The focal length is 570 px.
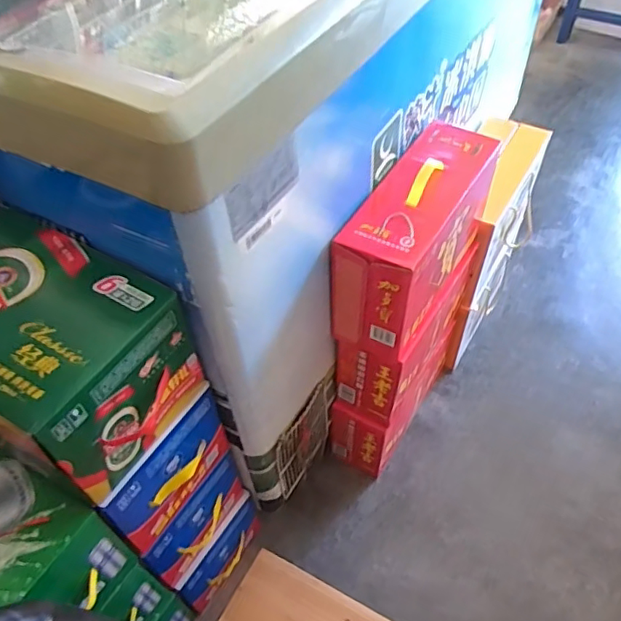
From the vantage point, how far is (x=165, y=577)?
0.847m

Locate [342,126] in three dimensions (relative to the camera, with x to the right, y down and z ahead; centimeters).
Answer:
(3.9, -21.7, 72.5)

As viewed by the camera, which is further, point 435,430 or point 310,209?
point 435,430

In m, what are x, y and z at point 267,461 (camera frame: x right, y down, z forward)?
(-0.072, 0.257, 0.928)

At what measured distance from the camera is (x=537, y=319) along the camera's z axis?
1.486 m

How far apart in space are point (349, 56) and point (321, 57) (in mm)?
61

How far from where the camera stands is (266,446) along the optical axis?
0.899m

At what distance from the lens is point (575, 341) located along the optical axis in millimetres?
1423

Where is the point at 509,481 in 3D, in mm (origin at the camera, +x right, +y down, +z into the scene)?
(435, 375, 1191)

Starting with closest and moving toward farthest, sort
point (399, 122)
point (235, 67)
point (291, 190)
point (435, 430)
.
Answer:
point (235, 67) < point (291, 190) < point (399, 122) < point (435, 430)

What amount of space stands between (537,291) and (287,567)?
1.056 metres

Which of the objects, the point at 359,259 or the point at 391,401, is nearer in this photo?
the point at 359,259

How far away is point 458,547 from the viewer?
3.603 feet

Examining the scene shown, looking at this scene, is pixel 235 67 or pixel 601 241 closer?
pixel 235 67

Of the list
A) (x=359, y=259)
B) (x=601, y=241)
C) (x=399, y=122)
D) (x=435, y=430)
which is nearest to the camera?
(x=359, y=259)

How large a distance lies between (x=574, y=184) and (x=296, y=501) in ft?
4.493

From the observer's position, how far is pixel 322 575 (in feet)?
3.540

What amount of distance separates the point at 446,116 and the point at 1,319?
0.813 meters

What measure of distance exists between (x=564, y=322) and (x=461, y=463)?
0.506 m

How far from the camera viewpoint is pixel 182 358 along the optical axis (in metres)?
0.669

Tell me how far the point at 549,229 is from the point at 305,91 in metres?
1.321

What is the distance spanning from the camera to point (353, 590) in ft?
3.481

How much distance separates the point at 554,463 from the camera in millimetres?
1203
